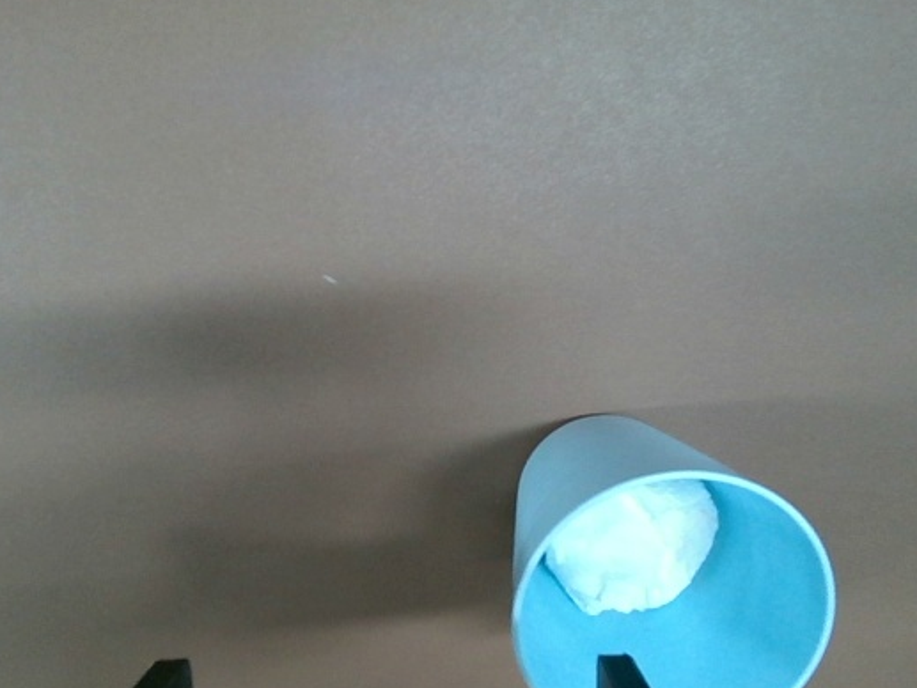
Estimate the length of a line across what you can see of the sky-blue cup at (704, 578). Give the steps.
Actual size ≈ 7.2 cm
Opposite edges: (515, 578), (832, 578)
Size in the image = 832 - 515 = 317 px
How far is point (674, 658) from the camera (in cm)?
18.8
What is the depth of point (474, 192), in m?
0.207
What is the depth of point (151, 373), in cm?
22.4
